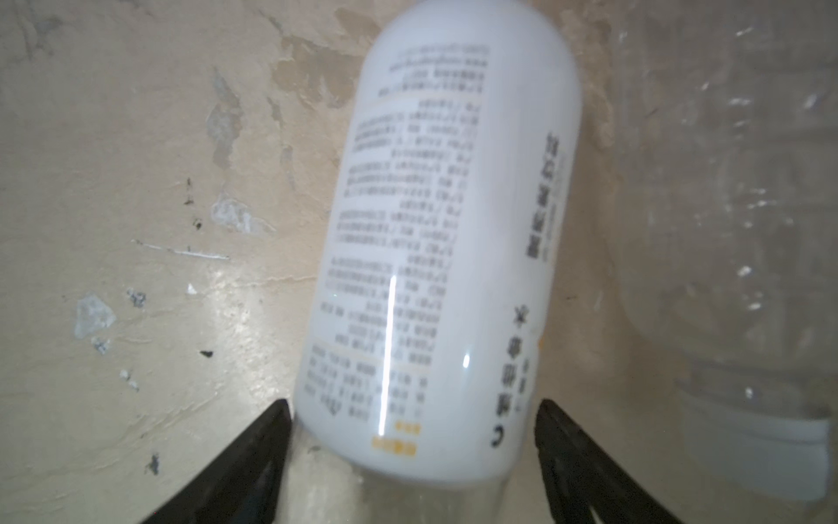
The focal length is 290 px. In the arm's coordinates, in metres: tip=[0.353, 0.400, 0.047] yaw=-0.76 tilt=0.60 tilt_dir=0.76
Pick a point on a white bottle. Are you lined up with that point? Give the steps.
White bottle: at (435, 253)
Where the gripper would land, going straight down: (413, 400)
Error right in the picture ≈ 0.003 m
Error up in the picture ≈ 0.049 m
Picture right, in the arm's axes = (cos(yaw), sin(yaw)) = (cos(-0.76), sin(-0.76)) = (0.725, -0.689)
Picture up, in the arm's axes = (-sin(yaw), cos(yaw)) = (0.689, 0.725)
Move = error right × picture right + error up × picture up = 0.003 × (0.725, -0.689) + 0.049 × (0.689, 0.725) = (0.036, 0.033) m
Target = tip + move = (0.353, 0.400) + (0.036, 0.033) = (0.389, 0.433) m
Distance to move = √(0.036² + 0.033²) = 0.049 m
Lined up (within 0.02 m)? 0.049 ≥ 0.02, so no
